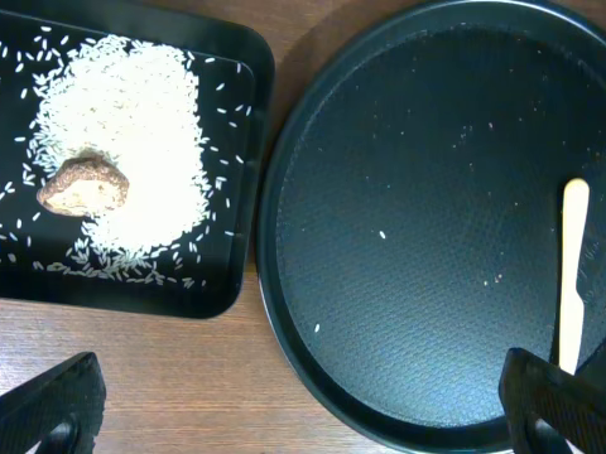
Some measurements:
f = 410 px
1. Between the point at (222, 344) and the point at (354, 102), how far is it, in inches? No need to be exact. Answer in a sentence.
The straight-line distance between the point at (354, 102) and the point at (222, 344) is 8 in.
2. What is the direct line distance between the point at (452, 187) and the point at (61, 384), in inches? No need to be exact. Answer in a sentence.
The distance of the point at (452, 187) from the point at (61, 384) is about 12 in.
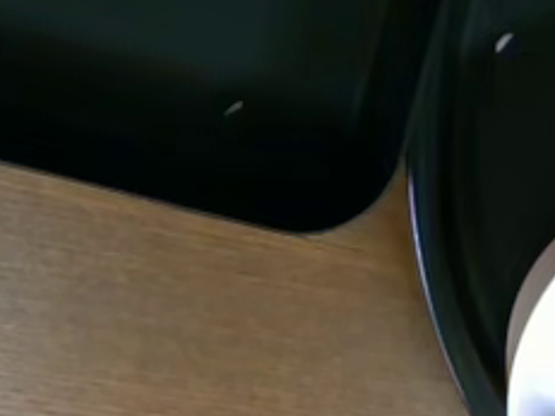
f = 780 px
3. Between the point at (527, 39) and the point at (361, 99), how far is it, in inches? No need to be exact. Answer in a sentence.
The straight-line distance between the point at (361, 99) and the point at (527, 39) is 2 in.
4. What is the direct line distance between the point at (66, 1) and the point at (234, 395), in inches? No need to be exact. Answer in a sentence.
The distance of the point at (66, 1) from the point at (234, 395) is about 5 in.
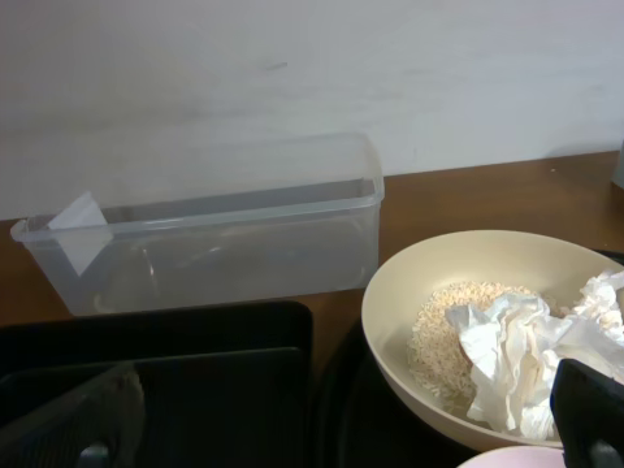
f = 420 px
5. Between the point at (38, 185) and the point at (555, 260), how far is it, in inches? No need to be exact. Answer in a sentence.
The straight-line distance between the point at (555, 260) and the point at (38, 185) is 26 in.
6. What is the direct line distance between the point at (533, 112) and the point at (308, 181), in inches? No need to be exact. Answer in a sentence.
The distance of the point at (533, 112) from the point at (308, 181) is about 13 in.
